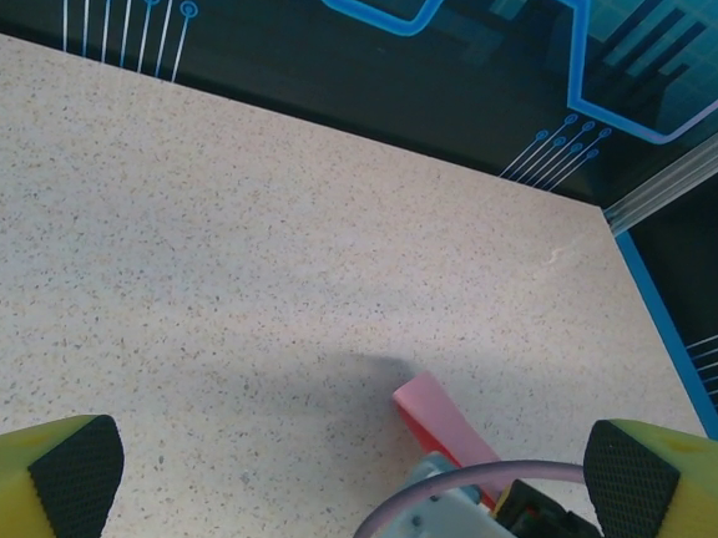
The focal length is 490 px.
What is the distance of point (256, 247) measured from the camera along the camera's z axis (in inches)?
18.99

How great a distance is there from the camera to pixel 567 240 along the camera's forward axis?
767 mm

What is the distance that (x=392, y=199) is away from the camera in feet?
2.023

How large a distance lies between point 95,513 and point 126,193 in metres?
0.414

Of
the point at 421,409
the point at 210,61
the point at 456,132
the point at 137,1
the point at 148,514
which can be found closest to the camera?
the point at 148,514

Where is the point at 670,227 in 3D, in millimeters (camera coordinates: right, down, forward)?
(534, -72, 840)

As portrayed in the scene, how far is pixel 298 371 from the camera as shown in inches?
17.10

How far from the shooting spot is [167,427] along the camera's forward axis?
35.9cm

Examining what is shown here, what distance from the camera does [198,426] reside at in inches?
14.58

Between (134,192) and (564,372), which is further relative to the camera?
(564,372)

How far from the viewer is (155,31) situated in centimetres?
50.5

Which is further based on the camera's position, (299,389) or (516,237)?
(516,237)

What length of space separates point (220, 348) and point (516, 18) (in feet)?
1.593

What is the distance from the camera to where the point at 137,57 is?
0.528 metres

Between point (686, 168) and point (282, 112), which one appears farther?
point (686, 168)

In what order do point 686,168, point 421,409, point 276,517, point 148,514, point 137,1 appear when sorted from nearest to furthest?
point 148,514 → point 276,517 → point 421,409 → point 137,1 → point 686,168

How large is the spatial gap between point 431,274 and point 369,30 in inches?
11.35

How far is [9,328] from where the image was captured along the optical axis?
13.49 inches

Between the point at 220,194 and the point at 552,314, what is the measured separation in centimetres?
45.2

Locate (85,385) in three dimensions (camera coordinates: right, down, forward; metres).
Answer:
(-0.200, 0.085, 0.348)

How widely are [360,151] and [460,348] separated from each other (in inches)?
11.14

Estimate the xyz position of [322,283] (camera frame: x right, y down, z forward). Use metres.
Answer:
(-0.038, 0.015, 0.498)

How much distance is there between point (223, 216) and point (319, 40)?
233 mm
